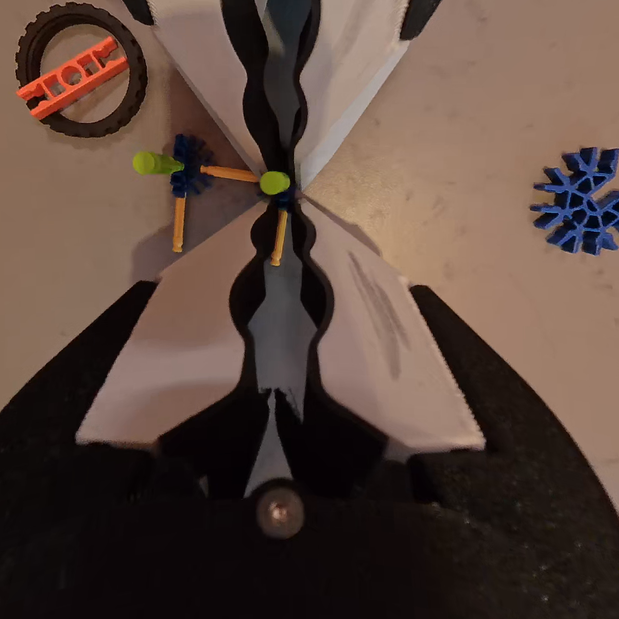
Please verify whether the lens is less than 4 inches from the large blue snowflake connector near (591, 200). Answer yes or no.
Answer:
no
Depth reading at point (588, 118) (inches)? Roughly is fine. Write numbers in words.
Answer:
six inches
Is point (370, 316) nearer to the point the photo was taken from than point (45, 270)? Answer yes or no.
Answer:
yes
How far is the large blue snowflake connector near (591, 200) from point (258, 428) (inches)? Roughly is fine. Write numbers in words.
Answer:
six inches
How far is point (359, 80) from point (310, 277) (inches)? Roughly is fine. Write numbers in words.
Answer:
two inches
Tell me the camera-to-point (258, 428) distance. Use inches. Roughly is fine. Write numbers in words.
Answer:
seven inches
